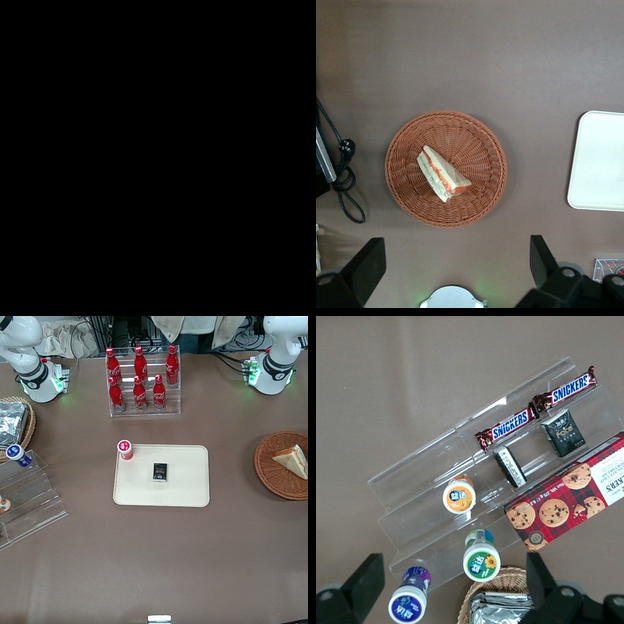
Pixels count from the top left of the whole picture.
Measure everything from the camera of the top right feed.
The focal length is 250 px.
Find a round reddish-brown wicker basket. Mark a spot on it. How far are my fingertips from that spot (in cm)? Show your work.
Where the fingertips would meet: at (471, 237), depth ≈ 16.3 cm
Round reddish-brown wicker basket: at (405, 192), depth ≈ 63.1 cm
Ahead = object depth − fingertip depth = 63.1 − 16.3 = 46.8 cm
Right of the fingertips ≈ -20.3 cm
Down from the fingertips ≈ 3.8 cm
Total distance = √(ahead² + right² + down²) = √(46.8² + (-20.3)² + 3.8²) = 51.2 cm
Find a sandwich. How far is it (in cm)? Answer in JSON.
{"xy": [442, 174], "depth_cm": 55.4}
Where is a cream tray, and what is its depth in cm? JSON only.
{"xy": [600, 183], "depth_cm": 67.1}
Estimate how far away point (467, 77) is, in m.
0.602
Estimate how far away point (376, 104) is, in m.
0.612
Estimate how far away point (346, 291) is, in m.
0.089
